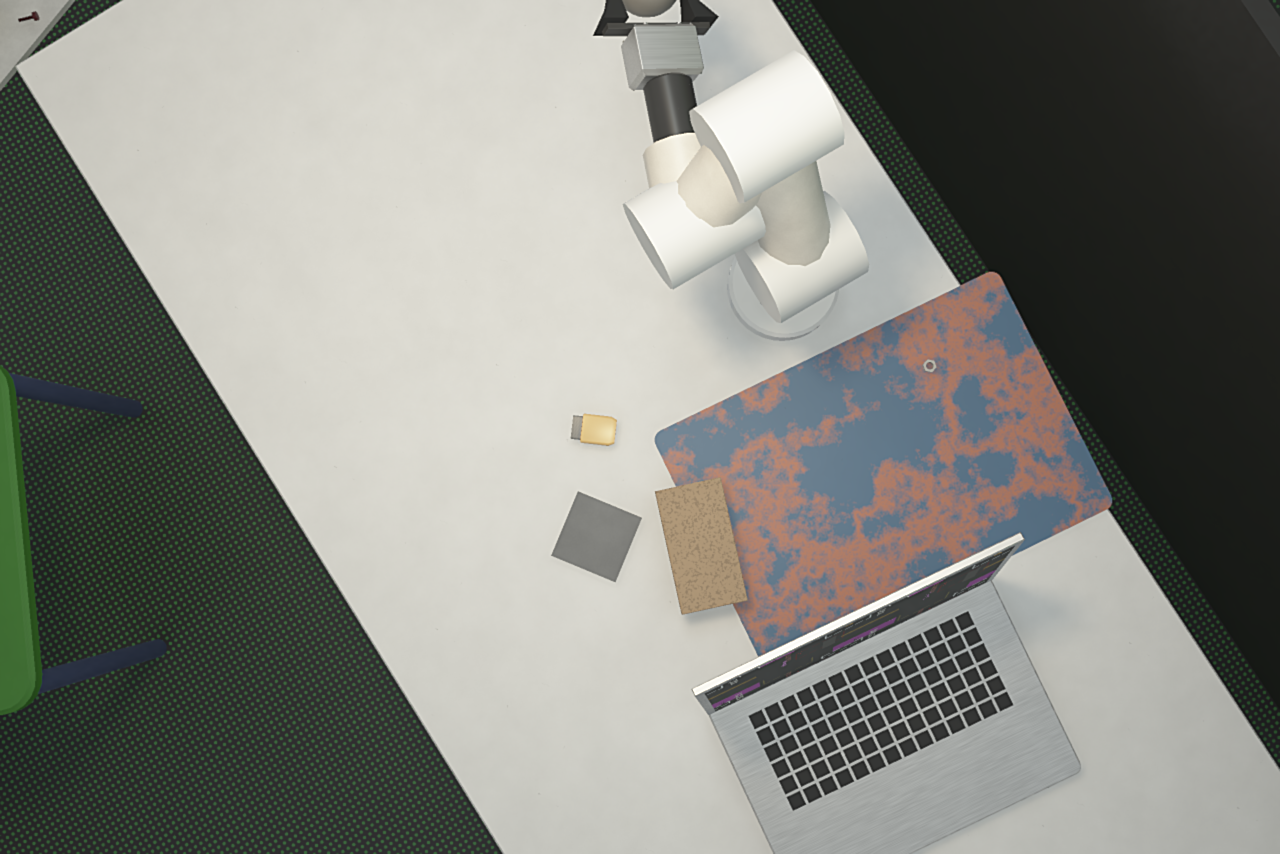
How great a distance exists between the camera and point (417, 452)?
142.7cm

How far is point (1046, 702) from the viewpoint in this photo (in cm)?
139.8

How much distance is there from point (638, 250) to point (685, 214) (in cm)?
29.3

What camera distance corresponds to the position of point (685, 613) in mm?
1383

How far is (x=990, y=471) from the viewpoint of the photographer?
1.42 metres

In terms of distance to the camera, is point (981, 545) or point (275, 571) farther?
point (275, 571)

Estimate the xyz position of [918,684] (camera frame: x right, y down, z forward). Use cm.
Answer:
(30.0, 27.7, 139.8)

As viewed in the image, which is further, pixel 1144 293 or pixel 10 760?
pixel 10 760

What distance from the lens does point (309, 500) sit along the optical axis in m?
1.42

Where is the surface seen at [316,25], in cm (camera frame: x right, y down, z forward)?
(-36.3, -45.0, 145.8)

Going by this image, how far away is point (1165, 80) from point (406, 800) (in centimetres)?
147.7

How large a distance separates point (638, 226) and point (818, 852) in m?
0.70

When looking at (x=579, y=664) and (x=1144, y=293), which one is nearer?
(x=579, y=664)

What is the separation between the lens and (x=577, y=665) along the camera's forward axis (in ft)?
4.63

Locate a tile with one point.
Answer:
(596,536)

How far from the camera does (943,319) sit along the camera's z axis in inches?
56.46

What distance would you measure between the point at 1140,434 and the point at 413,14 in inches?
46.47

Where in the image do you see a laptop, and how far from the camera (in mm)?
[893,720], 1396 mm

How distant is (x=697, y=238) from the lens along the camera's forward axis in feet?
3.79
